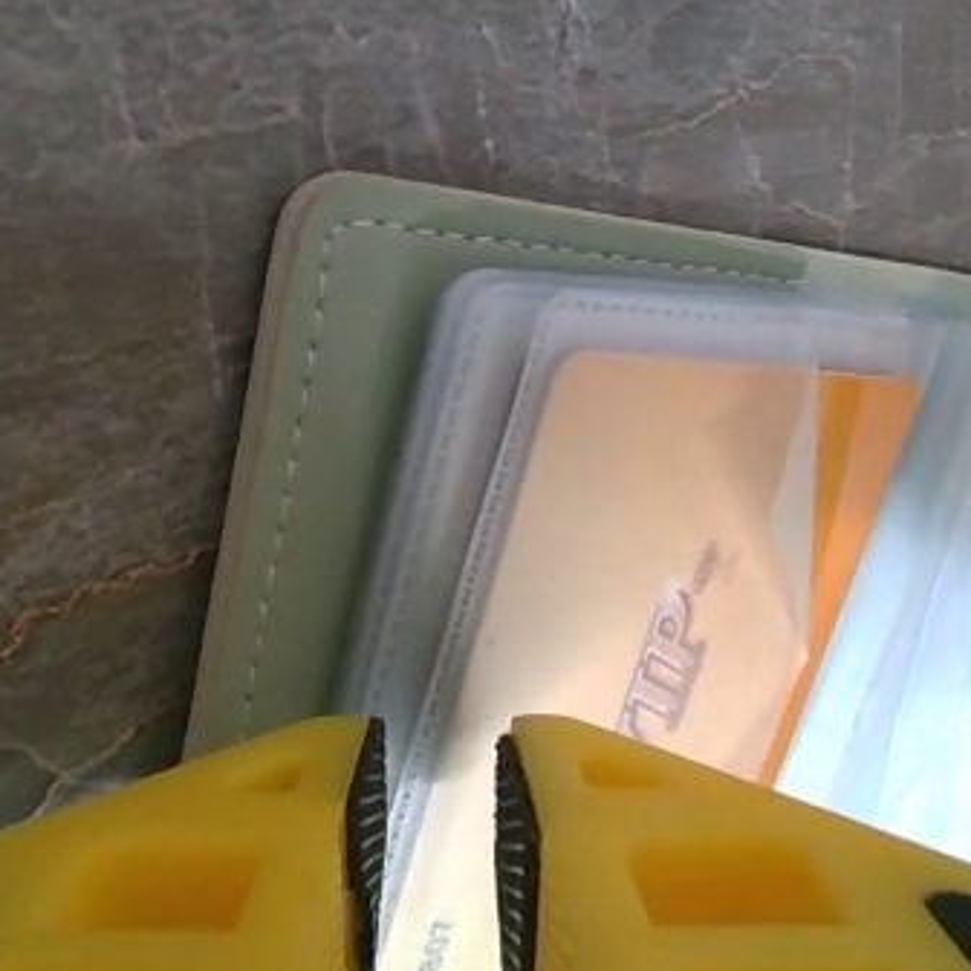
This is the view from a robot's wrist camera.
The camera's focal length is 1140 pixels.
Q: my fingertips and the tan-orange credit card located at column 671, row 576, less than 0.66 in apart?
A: No
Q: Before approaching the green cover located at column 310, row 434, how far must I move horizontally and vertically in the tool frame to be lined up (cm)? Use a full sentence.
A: Aligning the claw with the green cover located at column 310, row 434 in the gripper frame takes 1.1 cm to the left and 2.6 cm up.
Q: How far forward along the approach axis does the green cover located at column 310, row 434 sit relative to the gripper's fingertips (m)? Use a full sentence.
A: The forward offset of the green cover located at column 310, row 434 from the gripper's fingertips along the gripper's axis is 0.010 m.
